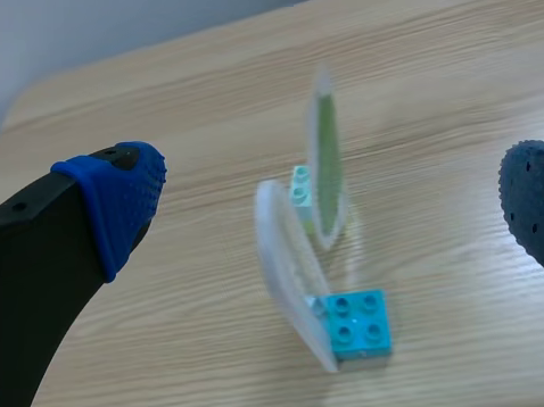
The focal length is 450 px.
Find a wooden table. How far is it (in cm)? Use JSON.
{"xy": [476, 54], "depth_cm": 38.0}
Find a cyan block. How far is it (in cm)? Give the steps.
Position in the image: (356, 323)
Edges: (346, 293), (353, 358)
Size in pixels = √((353 - 346)² + (358 - 293)²) = 65 px
True size ≈ 3.6 cm
Distance from the camera = focal length · true size / size in pixels = 450 · 3.6 / 65 = 24.9 cm
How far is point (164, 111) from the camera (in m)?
0.444
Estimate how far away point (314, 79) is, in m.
0.413
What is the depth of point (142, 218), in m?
0.105
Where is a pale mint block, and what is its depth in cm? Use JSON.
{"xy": [301, 188], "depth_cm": 30.2}
